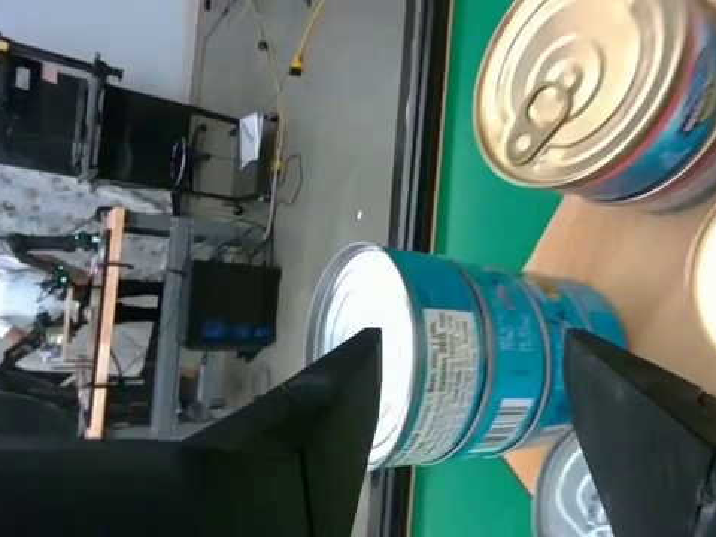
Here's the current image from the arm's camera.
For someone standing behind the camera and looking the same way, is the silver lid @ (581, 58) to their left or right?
right
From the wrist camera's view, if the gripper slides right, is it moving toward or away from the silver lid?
toward
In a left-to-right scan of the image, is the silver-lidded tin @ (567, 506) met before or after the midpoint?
after
